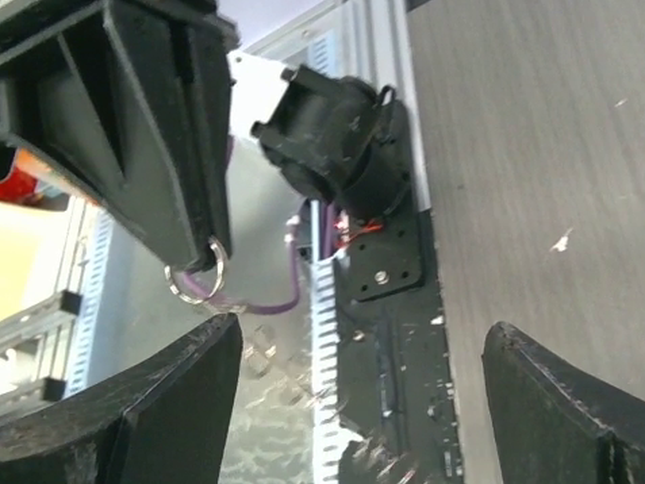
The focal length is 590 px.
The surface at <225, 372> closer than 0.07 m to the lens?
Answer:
No.
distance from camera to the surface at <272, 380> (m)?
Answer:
0.531 m.
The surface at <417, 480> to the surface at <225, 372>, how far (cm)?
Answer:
32.3 cm.
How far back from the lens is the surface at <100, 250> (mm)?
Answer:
806 mm.
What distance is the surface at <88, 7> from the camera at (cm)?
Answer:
17.6 cm.
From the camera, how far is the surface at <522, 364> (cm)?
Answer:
10.6 cm.
